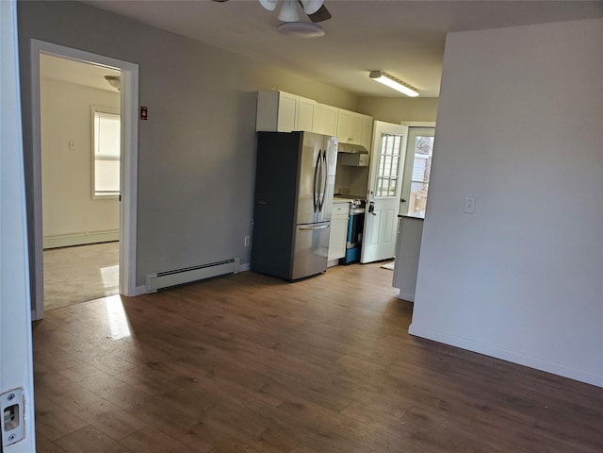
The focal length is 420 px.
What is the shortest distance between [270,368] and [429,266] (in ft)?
5.22

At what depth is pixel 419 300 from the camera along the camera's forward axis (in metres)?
3.57

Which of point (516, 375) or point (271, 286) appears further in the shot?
point (271, 286)

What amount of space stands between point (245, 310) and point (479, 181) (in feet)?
7.57

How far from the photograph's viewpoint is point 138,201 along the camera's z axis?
390cm

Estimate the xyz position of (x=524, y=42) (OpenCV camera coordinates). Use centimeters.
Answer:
(161, -132, 300)

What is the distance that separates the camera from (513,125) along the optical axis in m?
3.10

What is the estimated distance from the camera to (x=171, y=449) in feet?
6.53

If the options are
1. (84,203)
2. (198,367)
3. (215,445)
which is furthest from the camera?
(84,203)

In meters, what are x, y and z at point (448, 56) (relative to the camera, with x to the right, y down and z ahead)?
(1.16, -1.34, 3.28)

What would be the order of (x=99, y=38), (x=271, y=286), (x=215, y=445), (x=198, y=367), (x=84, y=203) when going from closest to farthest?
(x=215, y=445) → (x=198, y=367) → (x=99, y=38) → (x=271, y=286) → (x=84, y=203)

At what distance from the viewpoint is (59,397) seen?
7.66ft

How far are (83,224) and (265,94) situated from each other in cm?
352

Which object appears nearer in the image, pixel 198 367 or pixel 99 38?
pixel 198 367

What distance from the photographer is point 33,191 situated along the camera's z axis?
3.17 metres

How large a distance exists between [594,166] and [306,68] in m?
3.25

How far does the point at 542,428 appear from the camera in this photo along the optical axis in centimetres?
240

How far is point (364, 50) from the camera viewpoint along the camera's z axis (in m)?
3.93

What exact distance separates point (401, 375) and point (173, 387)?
1.52m

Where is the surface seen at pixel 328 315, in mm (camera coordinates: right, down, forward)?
(254, 842, 3926)

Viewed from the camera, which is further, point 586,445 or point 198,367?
point 198,367

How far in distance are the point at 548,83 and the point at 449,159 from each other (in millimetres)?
834

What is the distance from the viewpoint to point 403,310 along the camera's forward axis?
4234 mm
